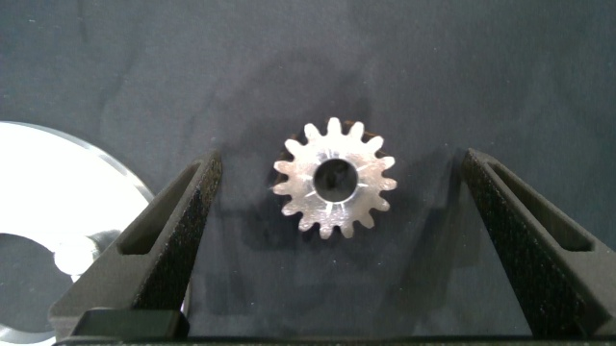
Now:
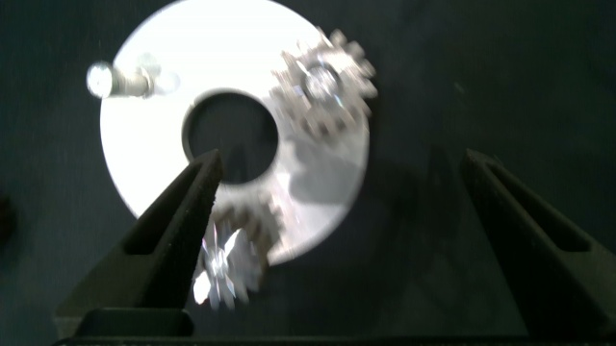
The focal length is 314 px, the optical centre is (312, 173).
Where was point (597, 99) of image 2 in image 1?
[416, 177]
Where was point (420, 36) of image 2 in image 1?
[203, 132]
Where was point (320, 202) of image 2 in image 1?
hidden
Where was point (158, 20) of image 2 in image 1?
out of view
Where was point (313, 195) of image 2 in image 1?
hidden
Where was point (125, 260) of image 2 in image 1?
on the gripper
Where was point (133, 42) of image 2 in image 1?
out of view
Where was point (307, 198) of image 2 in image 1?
hidden
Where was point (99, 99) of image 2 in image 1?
out of view
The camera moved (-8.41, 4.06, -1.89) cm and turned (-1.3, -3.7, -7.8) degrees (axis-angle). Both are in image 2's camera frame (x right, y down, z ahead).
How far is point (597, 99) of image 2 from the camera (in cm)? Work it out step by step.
Match in image 1: (416, 177)
Lens distortion: small
With the camera's turn undone = (416, 177) rotated by (1.3, 3.7, 7.8) degrees = (438, 186)
Shift in x = 438 - 597 = -159 px
Pixels from centre = 438 - 312 = 126 px
Depth = (focal length * move right - pixels from centre * move ahead) / shift = (314 * (-8.41) - 126 * (-1.89)) / (-159) = (-2640.74 - (-238.14)) / (-159) = -2402.6 / (-159) = 15.1 cm
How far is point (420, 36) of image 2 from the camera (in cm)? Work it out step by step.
Match in image 1: (203, 132)
Lens distortion: small
With the camera's turn undone = (203, 132) rotated by (1.3, 3.7, 7.8) degrees = (232, 113)
Shift in x = 232 - 420 = -188 px
Pixels from centre = 232 - 312 = -80 px
Depth = (focal length * move right - pixels from centre * move ahead) / shift = (314 * (-8.41) - (-80) * (-1.89)) / (-188) = (-2640.74 - 151.2) / (-188) = -2791.94 / (-188) = 14.9 cm
